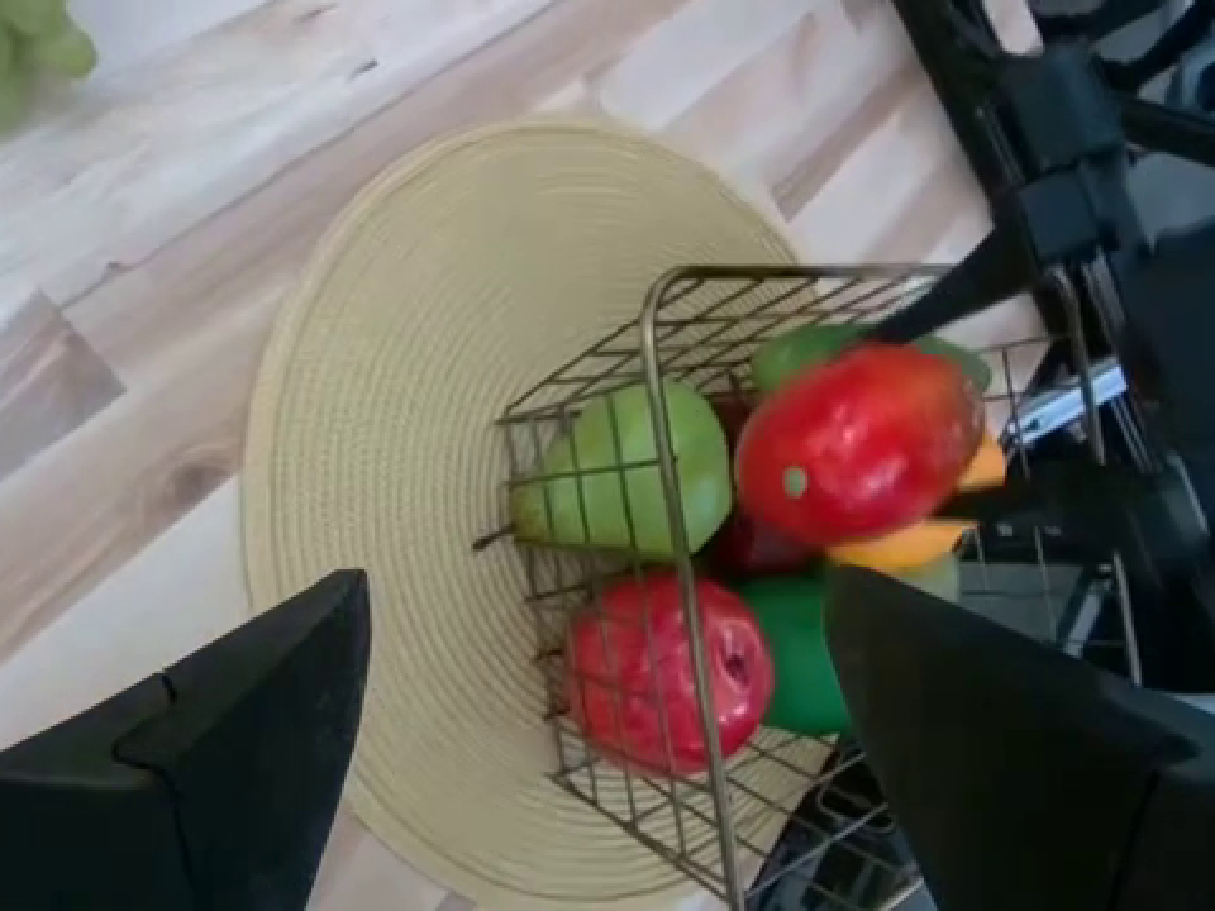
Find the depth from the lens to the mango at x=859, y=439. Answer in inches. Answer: 9.3 in, roughly.
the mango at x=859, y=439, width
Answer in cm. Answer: Around 5.4 cm across.
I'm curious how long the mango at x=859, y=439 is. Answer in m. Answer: My estimate is 0.077 m.
